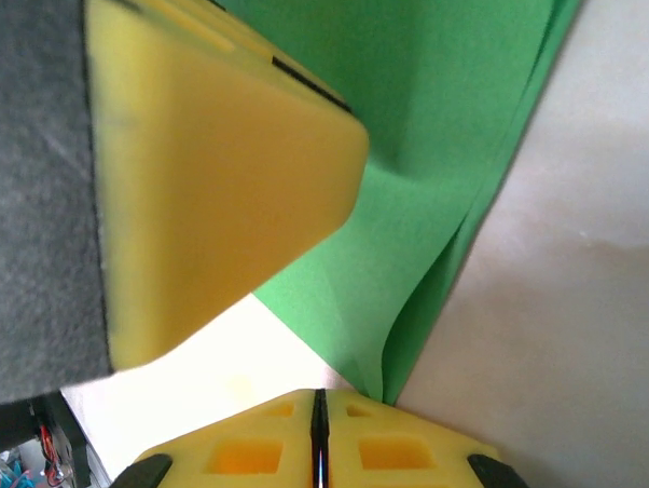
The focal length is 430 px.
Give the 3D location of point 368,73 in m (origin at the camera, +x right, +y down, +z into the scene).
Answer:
(0.007, -0.028, 0.070)

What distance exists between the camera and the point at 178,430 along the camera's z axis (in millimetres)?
166

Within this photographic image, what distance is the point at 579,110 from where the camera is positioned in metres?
0.051

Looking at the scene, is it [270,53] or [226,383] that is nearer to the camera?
[270,53]

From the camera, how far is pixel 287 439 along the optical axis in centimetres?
6.8

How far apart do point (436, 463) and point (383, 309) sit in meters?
0.027

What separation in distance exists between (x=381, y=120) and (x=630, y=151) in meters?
0.035

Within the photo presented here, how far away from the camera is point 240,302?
114 millimetres

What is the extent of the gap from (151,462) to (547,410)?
5.8 centimetres

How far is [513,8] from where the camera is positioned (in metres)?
0.053

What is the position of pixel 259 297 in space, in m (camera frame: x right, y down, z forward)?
(-0.016, 0.013, 0.106)

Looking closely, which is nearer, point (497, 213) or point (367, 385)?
point (497, 213)

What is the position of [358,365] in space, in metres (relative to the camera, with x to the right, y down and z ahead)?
(0.007, 0.025, 0.086)

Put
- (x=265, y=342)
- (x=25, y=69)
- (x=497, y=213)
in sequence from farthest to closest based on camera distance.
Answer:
(x=265, y=342) → (x=497, y=213) → (x=25, y=69)

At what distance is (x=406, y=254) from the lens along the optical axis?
7.3 cm

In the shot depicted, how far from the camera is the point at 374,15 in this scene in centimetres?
6.7

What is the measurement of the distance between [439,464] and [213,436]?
0.036m

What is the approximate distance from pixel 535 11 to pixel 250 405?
0.113 metres

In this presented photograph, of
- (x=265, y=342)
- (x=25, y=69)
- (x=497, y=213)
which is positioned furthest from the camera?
(x=265, y=342)

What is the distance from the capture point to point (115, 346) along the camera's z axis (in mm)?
43

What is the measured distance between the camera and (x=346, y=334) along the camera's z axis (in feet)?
0.286

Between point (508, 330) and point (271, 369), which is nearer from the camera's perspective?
point (508, 330)

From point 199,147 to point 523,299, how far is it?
0.048 m
